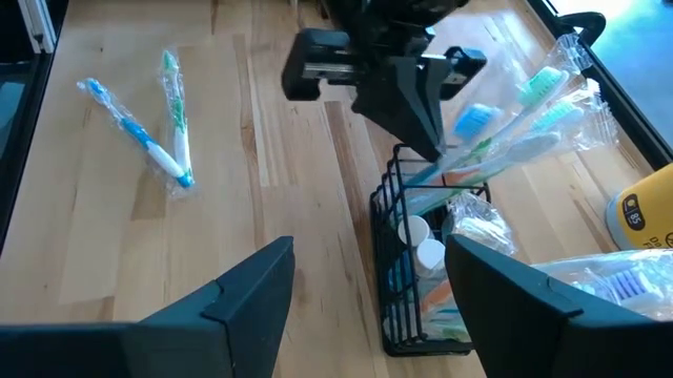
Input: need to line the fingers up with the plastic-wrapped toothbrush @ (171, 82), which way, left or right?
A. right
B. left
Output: B
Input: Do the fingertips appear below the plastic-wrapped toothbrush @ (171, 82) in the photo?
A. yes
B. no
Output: A
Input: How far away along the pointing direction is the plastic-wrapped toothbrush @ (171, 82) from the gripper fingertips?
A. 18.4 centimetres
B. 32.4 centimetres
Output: B
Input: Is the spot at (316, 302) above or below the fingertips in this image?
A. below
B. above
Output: A
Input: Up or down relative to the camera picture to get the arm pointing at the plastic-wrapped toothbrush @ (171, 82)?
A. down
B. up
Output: B
